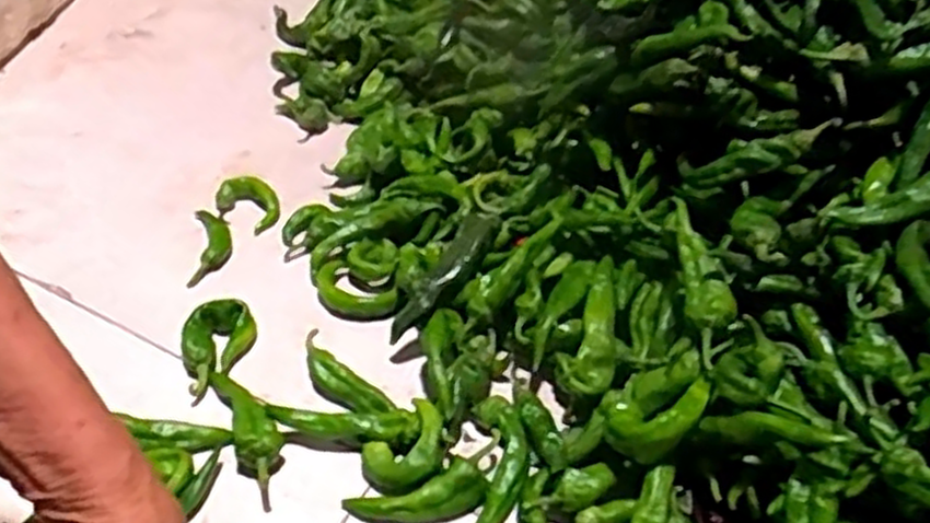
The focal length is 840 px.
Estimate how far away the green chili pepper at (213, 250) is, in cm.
72.1
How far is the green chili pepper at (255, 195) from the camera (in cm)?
76.9
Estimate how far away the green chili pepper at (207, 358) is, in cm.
62.4
